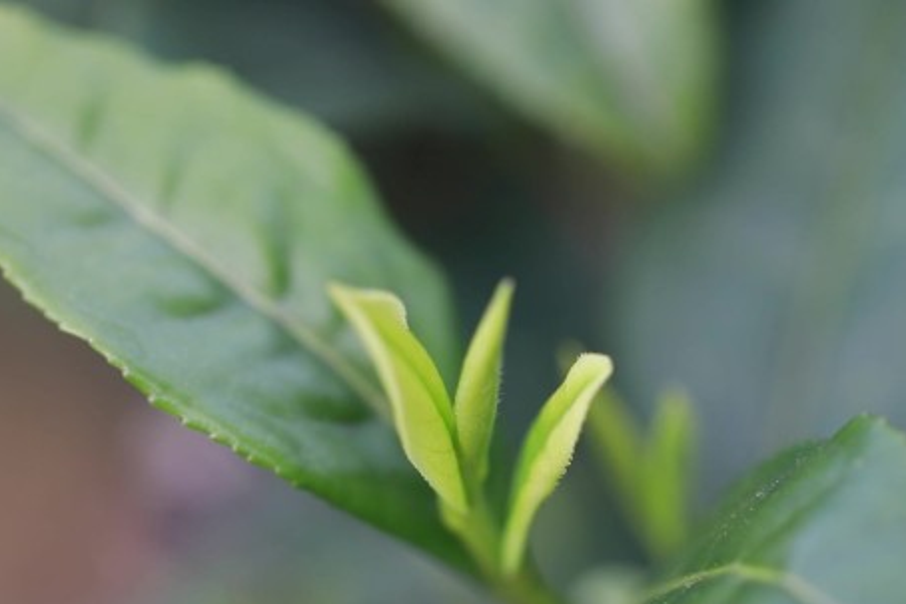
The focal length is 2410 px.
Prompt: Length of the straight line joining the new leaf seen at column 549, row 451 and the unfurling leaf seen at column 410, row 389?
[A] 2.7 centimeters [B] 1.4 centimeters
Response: B

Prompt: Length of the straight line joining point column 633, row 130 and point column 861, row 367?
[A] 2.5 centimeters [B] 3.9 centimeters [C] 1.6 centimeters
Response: B

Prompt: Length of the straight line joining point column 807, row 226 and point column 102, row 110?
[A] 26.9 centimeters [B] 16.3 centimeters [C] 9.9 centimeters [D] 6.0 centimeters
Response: C

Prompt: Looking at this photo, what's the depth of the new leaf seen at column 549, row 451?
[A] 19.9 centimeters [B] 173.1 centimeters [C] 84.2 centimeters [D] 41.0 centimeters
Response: A

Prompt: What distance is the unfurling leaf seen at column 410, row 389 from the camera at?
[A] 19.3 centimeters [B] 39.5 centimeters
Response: A

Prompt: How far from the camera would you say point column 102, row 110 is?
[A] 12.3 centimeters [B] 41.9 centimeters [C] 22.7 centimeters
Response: C

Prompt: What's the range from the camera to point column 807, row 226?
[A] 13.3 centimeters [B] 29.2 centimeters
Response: B

